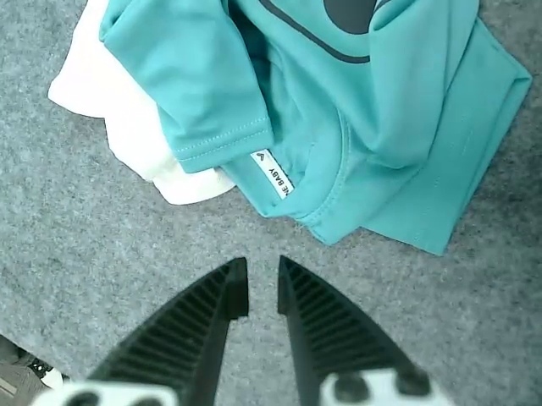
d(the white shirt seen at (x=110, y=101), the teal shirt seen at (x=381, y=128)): 157 millimeters.
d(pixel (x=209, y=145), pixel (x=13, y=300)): 204 millimeters.
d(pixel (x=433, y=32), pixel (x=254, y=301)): 185 millimeters.
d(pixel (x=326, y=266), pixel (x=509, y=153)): 123 millimeters.
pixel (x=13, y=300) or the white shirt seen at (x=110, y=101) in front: The white shirt seen at (x=110, y=101).
